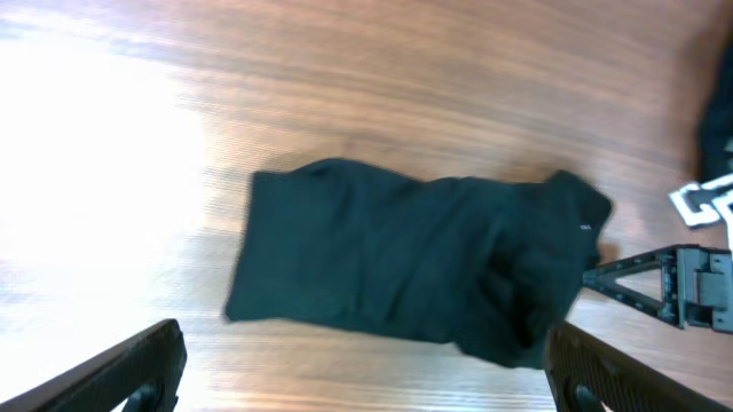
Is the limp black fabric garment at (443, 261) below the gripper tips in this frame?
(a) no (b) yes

a

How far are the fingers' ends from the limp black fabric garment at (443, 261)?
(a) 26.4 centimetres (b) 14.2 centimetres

a

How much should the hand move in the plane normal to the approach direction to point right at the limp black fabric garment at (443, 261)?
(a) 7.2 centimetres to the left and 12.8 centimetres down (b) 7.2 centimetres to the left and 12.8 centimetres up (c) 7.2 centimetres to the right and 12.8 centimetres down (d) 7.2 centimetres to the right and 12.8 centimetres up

c

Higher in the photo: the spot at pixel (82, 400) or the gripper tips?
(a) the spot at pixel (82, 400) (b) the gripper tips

b

